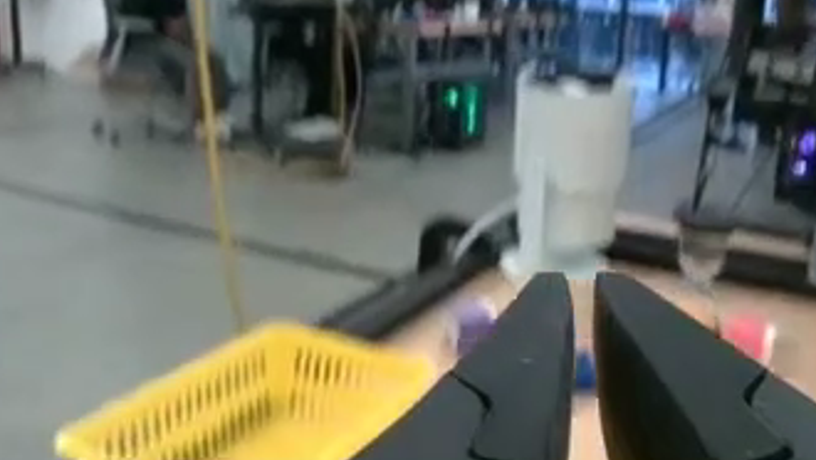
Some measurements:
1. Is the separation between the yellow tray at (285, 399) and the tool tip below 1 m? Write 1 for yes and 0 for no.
1
